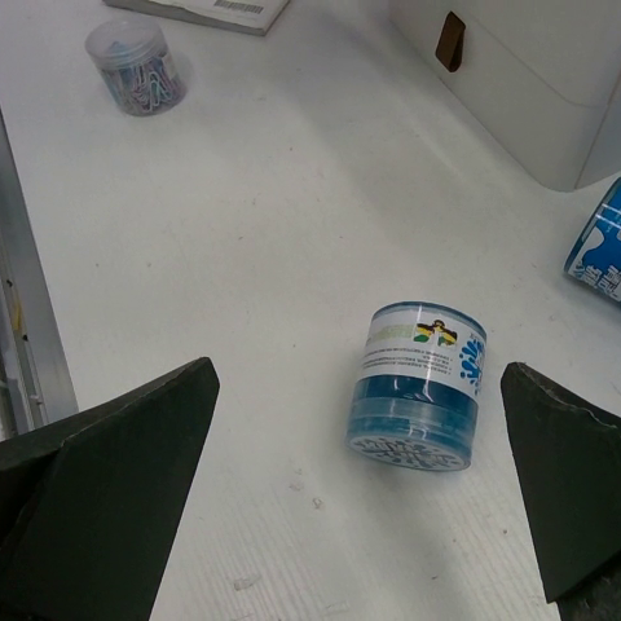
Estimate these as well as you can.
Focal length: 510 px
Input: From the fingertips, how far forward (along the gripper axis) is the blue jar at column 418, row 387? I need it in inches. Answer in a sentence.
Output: The along-axis distance from the fingertips to the blue jar at column 418, row 387 works out to 1.7 in.
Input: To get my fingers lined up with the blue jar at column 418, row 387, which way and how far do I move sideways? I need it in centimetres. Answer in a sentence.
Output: Centering the tool tip on the blue jar at column 418, row 387 calls for a sideways translation of 2.4 cm to the right.
